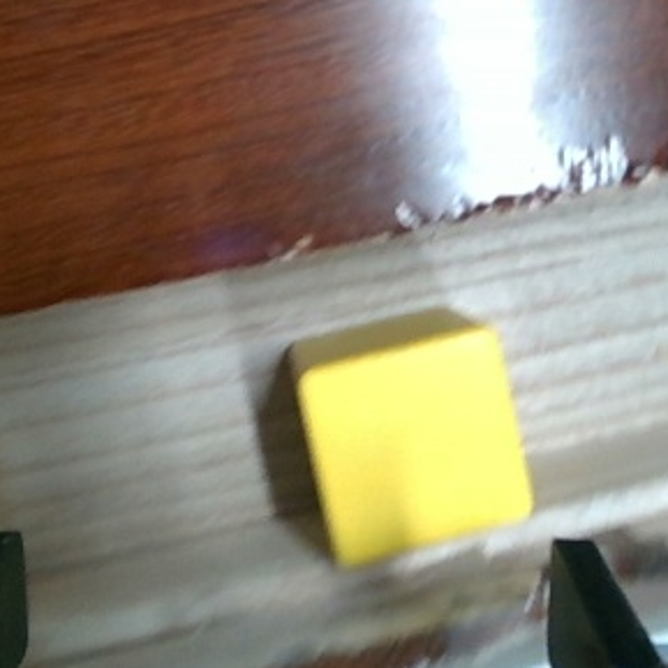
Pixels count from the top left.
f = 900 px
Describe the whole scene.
A yellow cube with rounded corners sits on a pale strip of wood with visible grain. Above it is a glossy reddish-brown wooden surface with a bright reflection and a chipped edge. Parts of two dark gripper fingers show at the lower left and lower right.

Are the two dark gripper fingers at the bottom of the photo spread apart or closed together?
The two fingers are spread apart.

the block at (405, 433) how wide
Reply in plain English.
Close to 5.2 cm.

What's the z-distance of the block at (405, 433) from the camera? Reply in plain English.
Approximately 21.7 cm.

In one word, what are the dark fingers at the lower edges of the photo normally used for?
Gripping

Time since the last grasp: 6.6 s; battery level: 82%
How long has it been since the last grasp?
6.6 s

